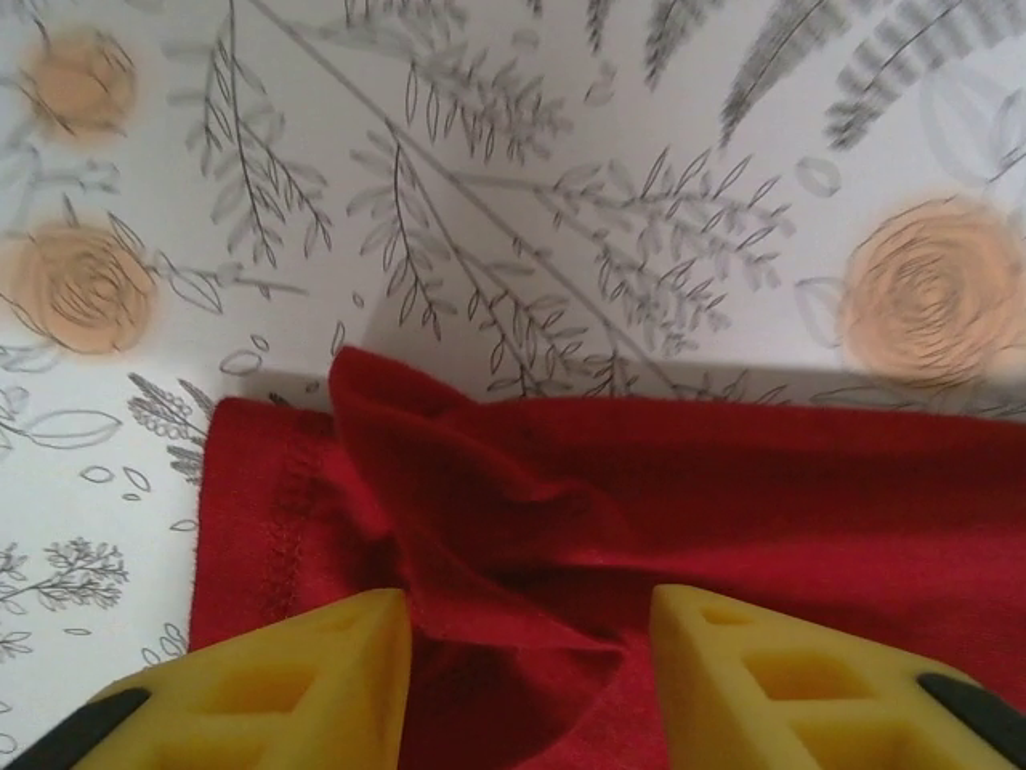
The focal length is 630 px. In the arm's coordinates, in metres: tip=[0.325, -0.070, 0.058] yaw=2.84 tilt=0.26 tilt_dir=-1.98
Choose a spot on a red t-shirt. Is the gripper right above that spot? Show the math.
Red t-shirt: pixel (529, 522)
Spot straight below the gripper: (524, 526)
Offset right in the image: about 0.002 m
Offset up in the image: about 0.001 m
Image right, in the arm's axes = (cos(yaw), sin(yaw)) = (cos(2.84), sin(2.84)) = (-0.955, 0.297)
Image up, in the arm's axes = (-sin(yaw), cos(yaw)) = (-0.297, -0.955)
Move = offset right * image right + offset up * image up = 0.002 * (-0.955, 0.297) + 0.001 * (-0.297, -0.955) = (-0.002, 0.000) m
Target = tip + move = (0.325, -0.070) + (-0.002, 0.000) = (0.323, -0.070) m
Distance to move = sqrt((-0.002)^2 + 0.000^2) = 0.002 m
Lined up (within 0.02 m)? 0.002 < 0.02, so yes
